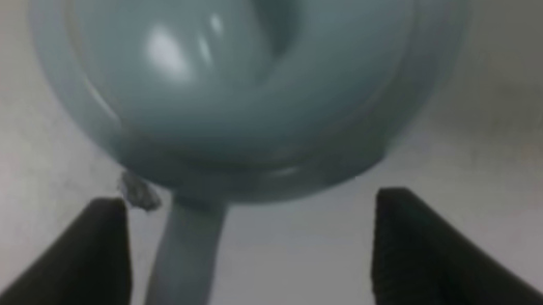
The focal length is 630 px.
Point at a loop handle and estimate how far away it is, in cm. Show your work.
Location: (189, 258)
Edge pixels: (157, 251), (216, 262)
Size in pixels = √((216 − 157)² + (262 − 251)²) = 60 px
Real size ≈ 1.6 cm
Distance from the camera = focal length × real size ÷ size in pixels = 630 × 1.6 ÷ 60 = 16.8 cm
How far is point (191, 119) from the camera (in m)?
0.16
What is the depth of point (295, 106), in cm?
15.9
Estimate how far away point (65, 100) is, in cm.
16.8
